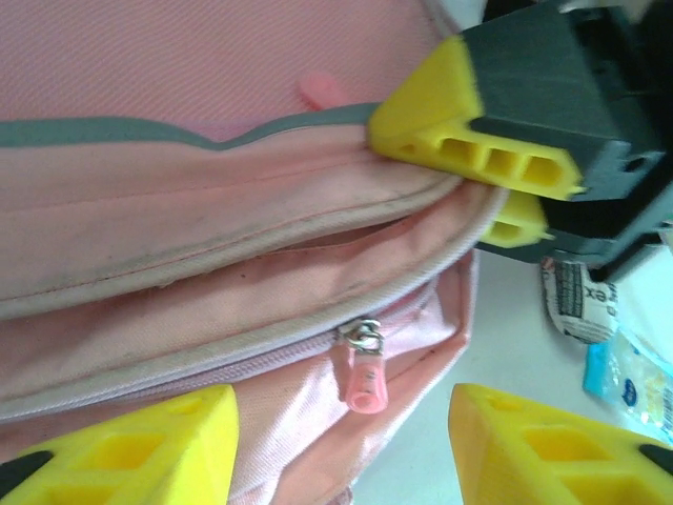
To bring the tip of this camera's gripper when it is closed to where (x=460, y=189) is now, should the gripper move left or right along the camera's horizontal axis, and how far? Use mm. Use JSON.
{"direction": "right", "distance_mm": 36}

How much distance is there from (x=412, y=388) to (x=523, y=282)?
9.52 inches

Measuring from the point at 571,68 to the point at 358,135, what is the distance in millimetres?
63

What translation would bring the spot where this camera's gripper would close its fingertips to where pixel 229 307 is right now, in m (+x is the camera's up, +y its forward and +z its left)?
(0.019, 0.020, 0.031)

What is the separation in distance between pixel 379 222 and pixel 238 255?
1.62 inches

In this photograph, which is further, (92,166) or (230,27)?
(230,27)

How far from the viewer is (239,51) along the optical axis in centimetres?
15.5

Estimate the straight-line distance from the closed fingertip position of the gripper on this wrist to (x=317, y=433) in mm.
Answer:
54

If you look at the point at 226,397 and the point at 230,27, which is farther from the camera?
the point at 230,27

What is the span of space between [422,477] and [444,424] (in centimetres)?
3.7

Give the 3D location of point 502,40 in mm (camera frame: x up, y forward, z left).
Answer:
(61, 118, -48)

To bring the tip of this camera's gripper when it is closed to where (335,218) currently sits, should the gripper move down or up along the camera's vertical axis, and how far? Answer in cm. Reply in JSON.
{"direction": "up", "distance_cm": 4.4}

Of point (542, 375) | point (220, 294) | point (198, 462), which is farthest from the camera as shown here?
point (542, 375)

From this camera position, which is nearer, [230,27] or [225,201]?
[225,201]

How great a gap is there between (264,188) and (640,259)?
0.133 m

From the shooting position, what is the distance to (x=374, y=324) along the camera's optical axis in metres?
0.123

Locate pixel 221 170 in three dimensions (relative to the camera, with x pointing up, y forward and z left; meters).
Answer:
(0.025, 0.130, 0.036)

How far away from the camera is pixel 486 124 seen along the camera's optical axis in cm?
10.8

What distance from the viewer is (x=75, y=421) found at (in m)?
0.115

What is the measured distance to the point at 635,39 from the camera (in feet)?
0.400

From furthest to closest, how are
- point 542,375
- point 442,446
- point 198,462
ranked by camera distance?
point 542,375 → point 442,446 → point 198,462

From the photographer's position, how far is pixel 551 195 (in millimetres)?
119

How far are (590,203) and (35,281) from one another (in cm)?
16.7

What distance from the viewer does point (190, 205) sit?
12.5cm

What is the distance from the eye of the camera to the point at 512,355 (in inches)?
12.90

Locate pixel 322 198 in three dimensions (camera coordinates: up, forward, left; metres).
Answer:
(0.015, 0.118, 0.004)

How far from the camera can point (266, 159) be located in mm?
131
